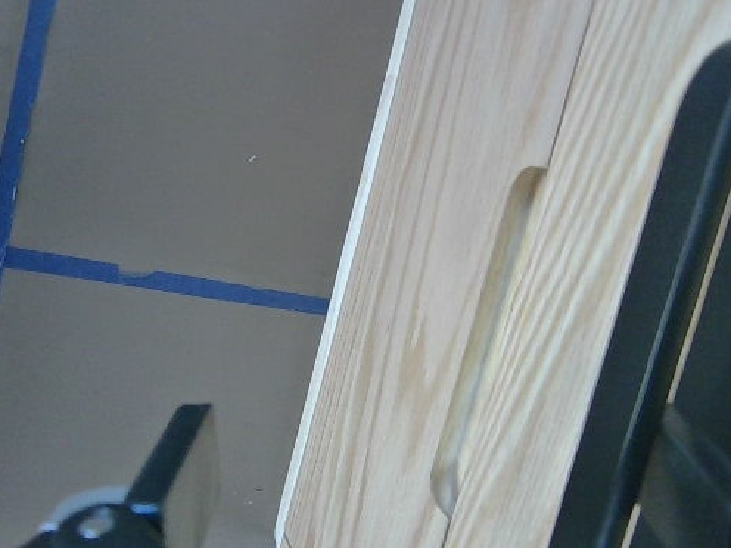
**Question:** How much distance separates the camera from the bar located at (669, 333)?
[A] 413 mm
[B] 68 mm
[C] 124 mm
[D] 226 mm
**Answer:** C

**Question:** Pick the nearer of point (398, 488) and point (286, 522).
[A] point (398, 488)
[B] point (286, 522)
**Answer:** A

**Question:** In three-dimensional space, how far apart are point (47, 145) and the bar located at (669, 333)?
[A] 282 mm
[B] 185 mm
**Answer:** A

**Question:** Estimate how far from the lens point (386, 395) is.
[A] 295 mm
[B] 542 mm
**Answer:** A

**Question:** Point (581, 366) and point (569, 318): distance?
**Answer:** 14 mm

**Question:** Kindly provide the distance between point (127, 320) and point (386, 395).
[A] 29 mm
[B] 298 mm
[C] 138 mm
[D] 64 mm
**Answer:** C

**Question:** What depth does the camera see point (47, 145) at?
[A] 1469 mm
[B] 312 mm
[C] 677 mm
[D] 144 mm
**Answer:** B

